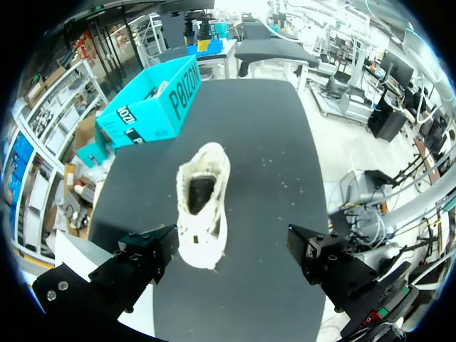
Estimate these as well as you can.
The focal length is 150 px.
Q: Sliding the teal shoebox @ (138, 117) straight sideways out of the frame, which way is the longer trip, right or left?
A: Right.
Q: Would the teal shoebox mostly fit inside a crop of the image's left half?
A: Yes.
